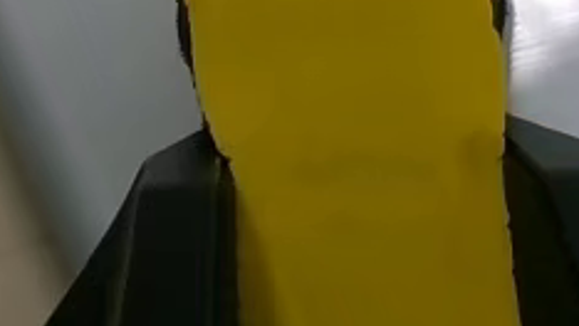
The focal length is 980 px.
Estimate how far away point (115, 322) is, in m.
0.07
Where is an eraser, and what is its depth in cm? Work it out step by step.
Location: (352, 221)
Edges: (238, 226), (505, 205)
Apparent size = √((505 - 238)² + (226 - 205)²) = 268 px
Physical size ≈ 2.3 cm
Depth = focal length · physical size / apparent size = 980 · 2.3 / 268 = 8.4 cm
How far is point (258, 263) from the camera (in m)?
0.08
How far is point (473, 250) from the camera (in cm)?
8.1
